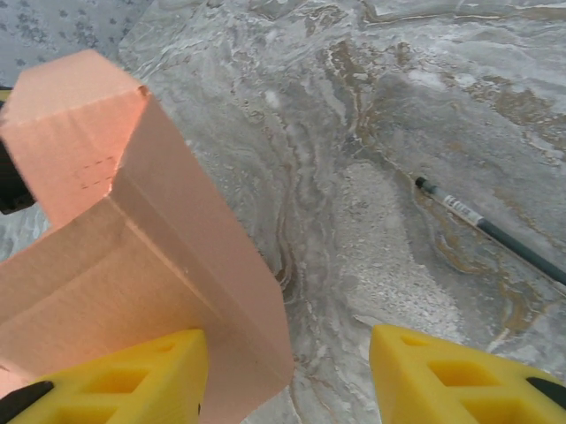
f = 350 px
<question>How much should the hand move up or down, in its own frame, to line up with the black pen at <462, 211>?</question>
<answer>down 0.027 m</answer>
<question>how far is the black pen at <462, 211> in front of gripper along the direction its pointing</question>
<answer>0.142 m</answer>
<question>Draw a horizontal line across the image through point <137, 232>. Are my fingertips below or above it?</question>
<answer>below</answer>
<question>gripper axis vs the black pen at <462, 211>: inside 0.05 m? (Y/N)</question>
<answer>N</answer>
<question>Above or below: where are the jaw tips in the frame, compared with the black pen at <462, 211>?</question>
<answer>below</answer>
